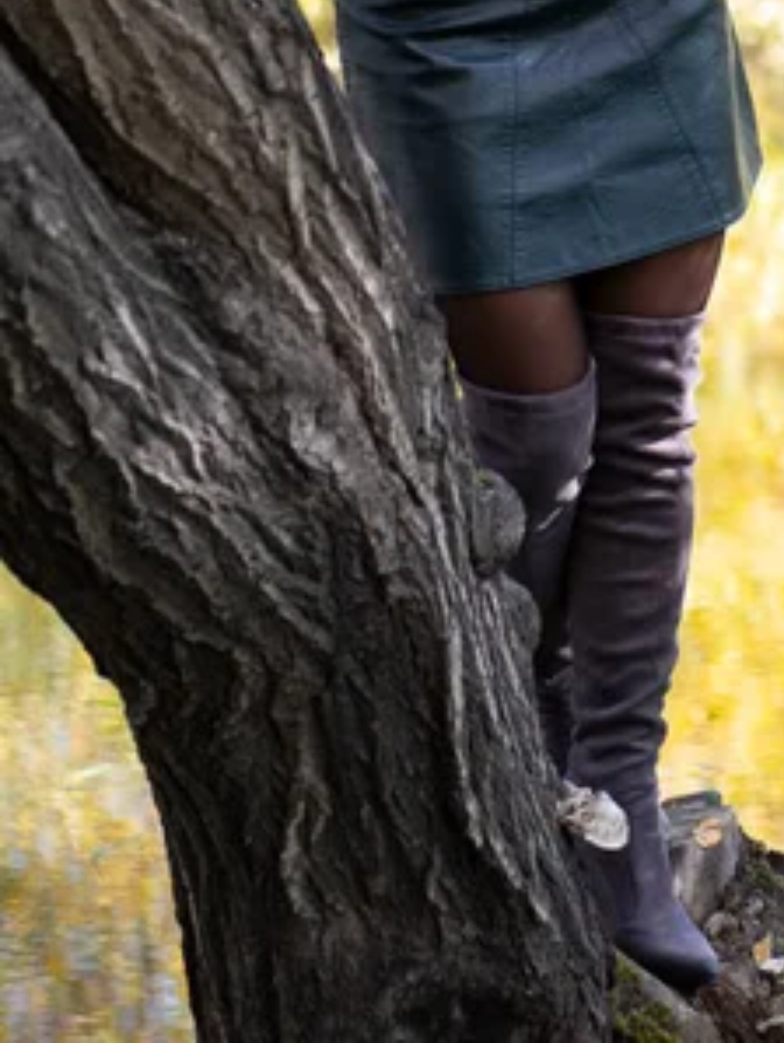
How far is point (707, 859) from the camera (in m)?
6.27
